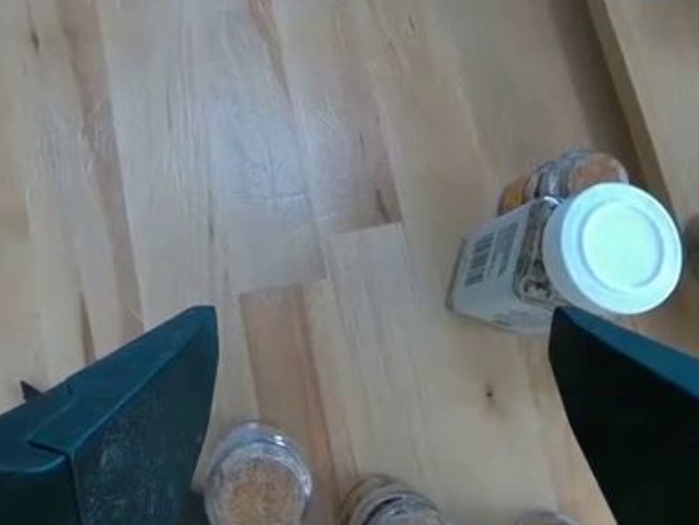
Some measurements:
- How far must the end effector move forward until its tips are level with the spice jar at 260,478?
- About 7.0 centimetres
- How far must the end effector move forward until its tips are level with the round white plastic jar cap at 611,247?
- About 8.5 centimetres
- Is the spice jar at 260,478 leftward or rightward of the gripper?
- Left
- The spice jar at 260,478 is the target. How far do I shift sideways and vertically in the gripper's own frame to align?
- 3.6 centimetres to the left; 10.1 centimetres down
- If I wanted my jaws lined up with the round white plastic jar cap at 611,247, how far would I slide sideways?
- 8.1 centimetres to the right
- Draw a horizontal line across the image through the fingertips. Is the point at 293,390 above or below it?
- Below
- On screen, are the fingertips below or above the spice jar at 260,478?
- Above
